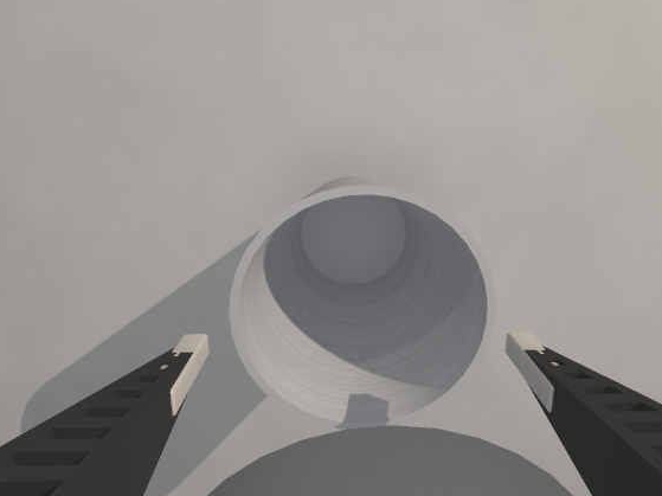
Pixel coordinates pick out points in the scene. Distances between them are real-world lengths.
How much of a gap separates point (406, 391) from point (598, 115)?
178 mm

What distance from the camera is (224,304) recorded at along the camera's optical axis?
0.910 ft

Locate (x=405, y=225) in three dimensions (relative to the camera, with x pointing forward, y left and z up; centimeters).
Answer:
(25.6, -4.1, 1.2)

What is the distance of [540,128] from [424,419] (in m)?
0.186

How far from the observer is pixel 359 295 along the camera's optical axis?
0.838 feet

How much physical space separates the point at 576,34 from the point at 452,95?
0.067 m

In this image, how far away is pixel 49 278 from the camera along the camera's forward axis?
274 millimetres

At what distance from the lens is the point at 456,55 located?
0.235 metres

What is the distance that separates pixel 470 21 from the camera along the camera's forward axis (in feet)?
0.757

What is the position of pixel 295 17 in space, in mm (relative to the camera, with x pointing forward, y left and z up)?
(232, 17, 113)

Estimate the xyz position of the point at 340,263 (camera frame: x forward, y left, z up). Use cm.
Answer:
(26.5, -0.5, -0.9)

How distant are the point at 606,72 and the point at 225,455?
313 mm

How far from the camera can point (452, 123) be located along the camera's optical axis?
245 mm

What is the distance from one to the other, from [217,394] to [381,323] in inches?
5.04

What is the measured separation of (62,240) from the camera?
267 mm

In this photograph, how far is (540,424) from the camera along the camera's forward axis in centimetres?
29.9

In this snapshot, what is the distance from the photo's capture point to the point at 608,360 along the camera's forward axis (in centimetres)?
28.5
